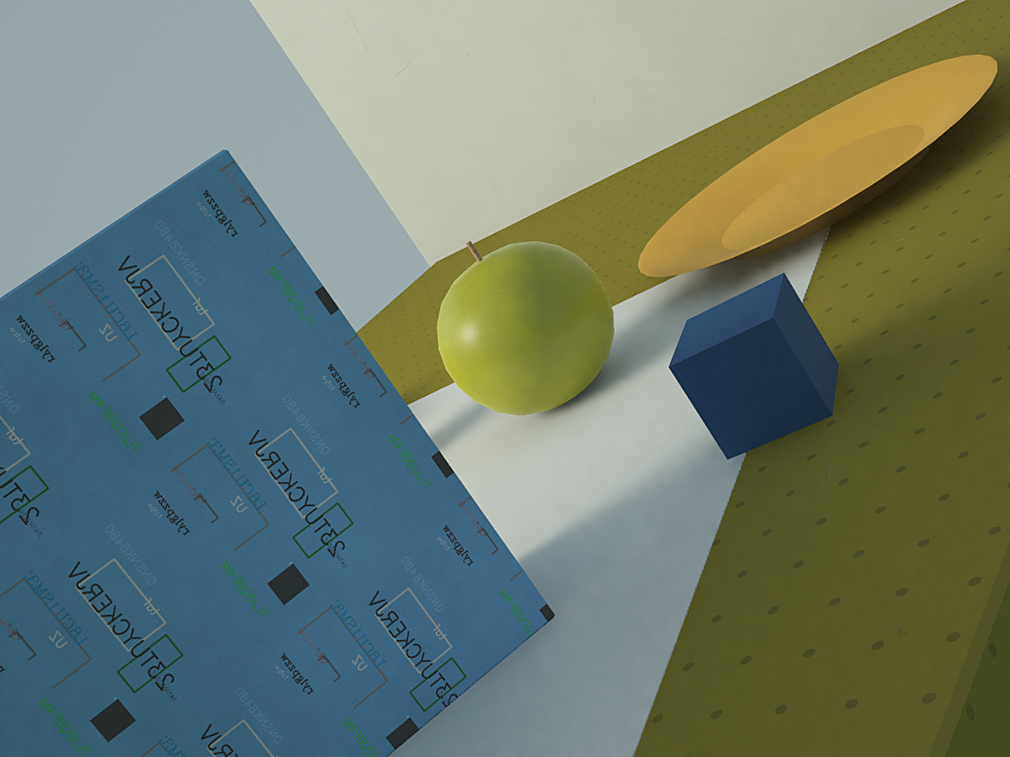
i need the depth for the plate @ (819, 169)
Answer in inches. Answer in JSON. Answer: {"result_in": 26.1}
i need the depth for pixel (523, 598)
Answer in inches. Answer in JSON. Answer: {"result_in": 15.4}
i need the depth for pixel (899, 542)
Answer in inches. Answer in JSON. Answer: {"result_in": 12.5}
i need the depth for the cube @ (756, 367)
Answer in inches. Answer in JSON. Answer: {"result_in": 15.9}
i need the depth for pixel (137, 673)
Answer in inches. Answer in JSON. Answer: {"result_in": 13.9}
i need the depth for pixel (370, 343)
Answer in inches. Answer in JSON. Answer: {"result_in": 41.1}
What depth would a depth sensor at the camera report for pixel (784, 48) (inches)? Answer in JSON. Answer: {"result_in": 36.4}
